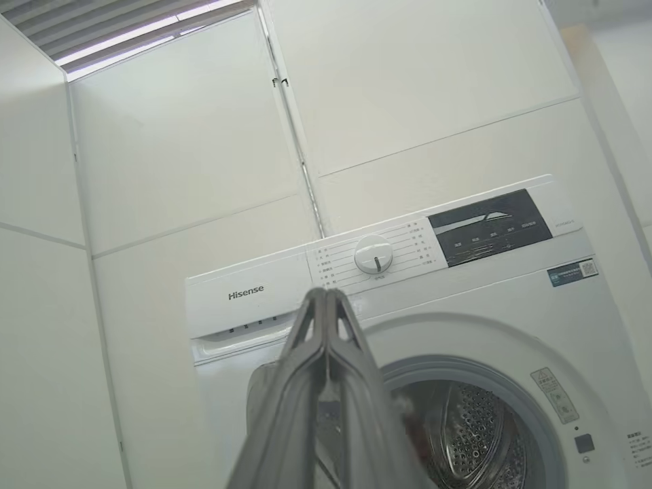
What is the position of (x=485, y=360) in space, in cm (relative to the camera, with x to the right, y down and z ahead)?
(21.5, 15.7, 44.2)

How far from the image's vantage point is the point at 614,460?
1.328 feet

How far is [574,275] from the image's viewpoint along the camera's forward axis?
0.43 meters

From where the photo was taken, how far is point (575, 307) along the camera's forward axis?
42.8cm

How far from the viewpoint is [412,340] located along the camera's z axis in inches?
17.74

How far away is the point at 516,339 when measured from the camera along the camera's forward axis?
441 millimetres

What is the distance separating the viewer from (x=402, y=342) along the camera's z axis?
45.1 cm

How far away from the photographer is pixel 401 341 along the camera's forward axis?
45.1 centimetres

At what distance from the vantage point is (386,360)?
450 millimetres

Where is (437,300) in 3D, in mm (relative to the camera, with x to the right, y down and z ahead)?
(149, 75, 444)

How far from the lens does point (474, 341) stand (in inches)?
17.52

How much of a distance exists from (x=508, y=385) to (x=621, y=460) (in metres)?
0.17

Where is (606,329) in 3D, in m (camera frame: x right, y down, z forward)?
(0.363, 0.110, 0.419)
